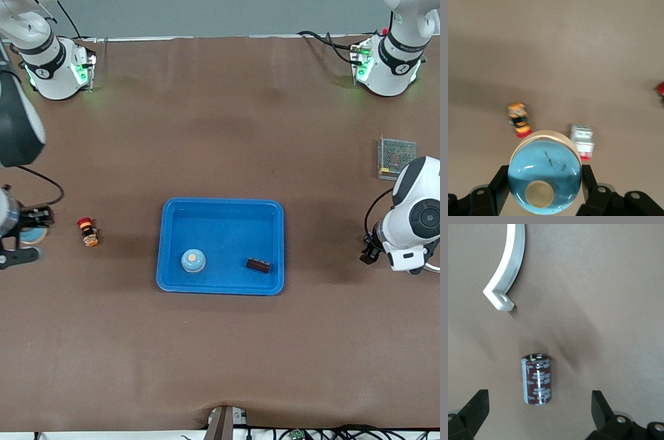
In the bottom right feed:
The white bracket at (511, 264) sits 5.1 inches from the gripper's fingertips.
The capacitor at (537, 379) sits 0.7 inches from the gripper's fingertips.
